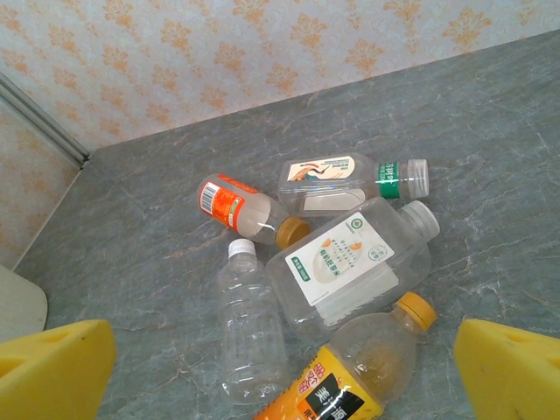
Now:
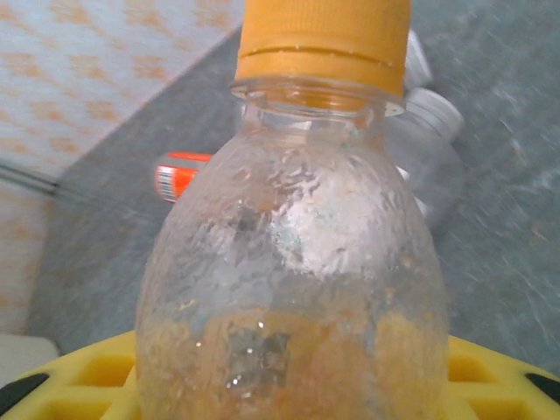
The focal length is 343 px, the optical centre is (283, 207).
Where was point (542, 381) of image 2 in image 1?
on the gripper
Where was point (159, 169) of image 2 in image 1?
[207, 184]
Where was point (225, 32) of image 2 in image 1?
[285, 95]
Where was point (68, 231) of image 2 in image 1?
[88, 200]
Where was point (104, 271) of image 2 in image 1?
[115, 246]
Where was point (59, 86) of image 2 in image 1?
[134, 83]
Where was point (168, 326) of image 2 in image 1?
moved
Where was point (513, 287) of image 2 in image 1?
[439, 352]
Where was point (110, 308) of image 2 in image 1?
[112, 278]
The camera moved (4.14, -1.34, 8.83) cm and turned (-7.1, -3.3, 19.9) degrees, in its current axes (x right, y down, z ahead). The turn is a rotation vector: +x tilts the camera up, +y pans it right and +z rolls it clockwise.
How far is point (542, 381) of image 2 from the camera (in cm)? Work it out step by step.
In image 1: it moves with the camera, so can't triangulate
Depth by eye ~ 6.1 cm
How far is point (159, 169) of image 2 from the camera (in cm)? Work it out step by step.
In image 1: (207, 184)
Lens distortion: small
With the camera's turn undone = (207, 184) rotated by (7.1, 3.3, -19.9) degrees = (216, 166)
Parallax in x = 216 - 159 = 57 px
Pixels from centre = 216 - 283 = -67 px
Depth = (focal length * move right - pixels from centre * move ahead) / parallax = (343 * 4.14 - (-67) * 8.83) / 57 = (1420.02 - (-591.61)) / 57 = 2011.63 / 57 = 35.3 cm
